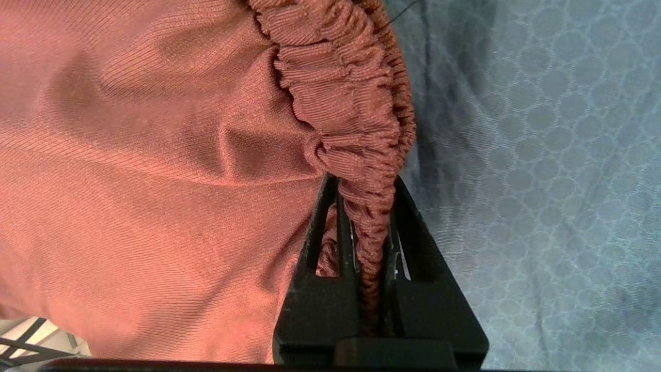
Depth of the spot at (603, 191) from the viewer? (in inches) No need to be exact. 4 in
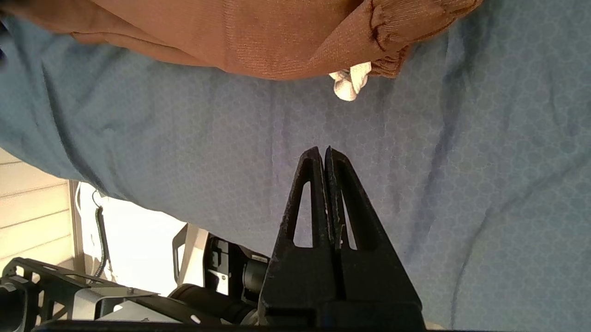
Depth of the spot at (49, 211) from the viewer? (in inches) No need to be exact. 52 in
